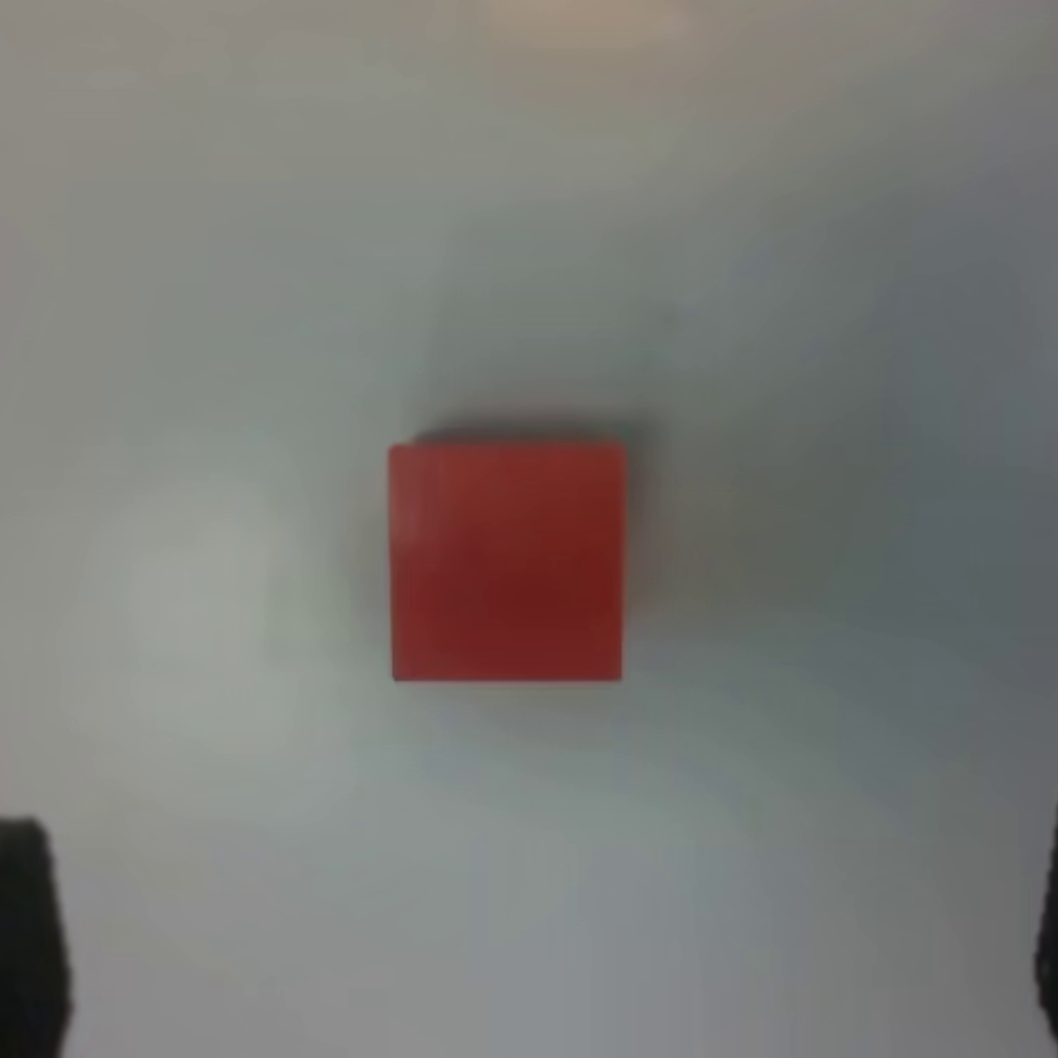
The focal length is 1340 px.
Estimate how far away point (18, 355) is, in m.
0.26
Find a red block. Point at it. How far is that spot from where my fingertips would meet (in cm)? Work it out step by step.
Where the fingertips would meet: at (522, 865), depth ≈ 12.0 cm
Red block: at (505, 530), depth ≈ 22.6 cm
Forward = object depth - fingertip depth = 22.6 - 12.0 = 10.6 cm
Right of the fingertips ≈ -0.1 cm
Down from the fingertips ≈ -3.0 cm
Total distance = √(forward² + right² + down²) = √(10.6² + (-0.1)² + (-3.0)²) = 11.0 cm
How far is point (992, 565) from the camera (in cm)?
26.2
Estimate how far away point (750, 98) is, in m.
0.26
